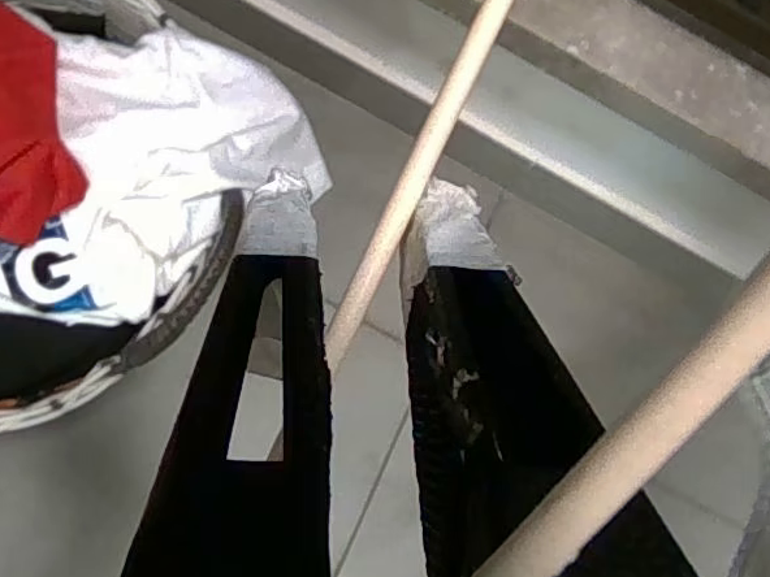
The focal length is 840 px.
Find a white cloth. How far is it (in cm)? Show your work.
Position in the image: (182, 120)
Edge pixels: (58, 318), (233, 52)
Apparent size = √((233 - 58)² + (318 - 52)²) = 318 px
Physical size ≈ 21.9 cm
Depth = focal length × physical size / apparent size = 840 × 21.9 / 318 = 57.8 cm
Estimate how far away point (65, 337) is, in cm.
54.9
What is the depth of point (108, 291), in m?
0.538
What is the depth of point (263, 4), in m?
0.963
